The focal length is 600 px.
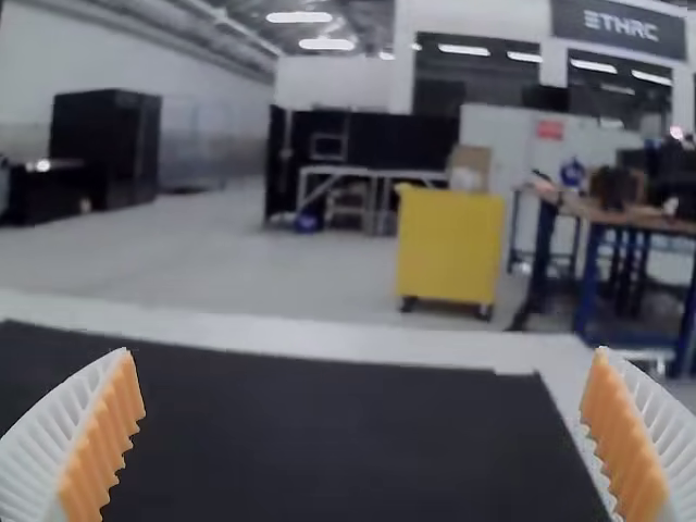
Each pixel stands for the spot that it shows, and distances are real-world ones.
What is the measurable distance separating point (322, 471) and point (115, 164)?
6218 millimetres

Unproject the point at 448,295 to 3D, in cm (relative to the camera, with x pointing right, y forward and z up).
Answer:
(68.1, 439.9, -15.6)

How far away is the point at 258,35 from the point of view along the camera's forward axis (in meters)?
8.241

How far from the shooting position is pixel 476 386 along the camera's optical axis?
87.7 centimetres

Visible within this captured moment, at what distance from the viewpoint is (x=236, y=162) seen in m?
8.341

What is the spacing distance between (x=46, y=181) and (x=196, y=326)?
509.9 centimetres

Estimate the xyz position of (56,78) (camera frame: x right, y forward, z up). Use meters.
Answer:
(-3.065, 5.074, 1.997)

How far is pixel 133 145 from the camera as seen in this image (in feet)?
20.498

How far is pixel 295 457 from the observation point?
0.634 metres

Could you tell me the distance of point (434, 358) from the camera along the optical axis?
1012 mm

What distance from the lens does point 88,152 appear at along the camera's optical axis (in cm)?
567.6

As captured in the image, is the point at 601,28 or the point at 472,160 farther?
the point at 601,28

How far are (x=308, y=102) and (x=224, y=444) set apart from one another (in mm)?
7296

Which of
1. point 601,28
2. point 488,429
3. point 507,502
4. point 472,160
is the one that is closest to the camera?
point 507,502

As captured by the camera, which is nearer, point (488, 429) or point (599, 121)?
point (488, 429)

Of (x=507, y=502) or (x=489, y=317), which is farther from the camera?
(x=489, y=317)

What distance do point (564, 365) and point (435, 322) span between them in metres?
3.187

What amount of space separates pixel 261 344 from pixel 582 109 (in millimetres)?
5843

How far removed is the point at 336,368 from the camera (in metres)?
0.936

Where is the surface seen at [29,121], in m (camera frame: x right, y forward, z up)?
(-3.201, 4.861, 1.502)

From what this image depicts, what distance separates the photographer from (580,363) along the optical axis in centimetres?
99.4

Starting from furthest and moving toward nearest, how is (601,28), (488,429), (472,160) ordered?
(601,28), (472,160), (488,429)

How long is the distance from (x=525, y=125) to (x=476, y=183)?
6.608ft
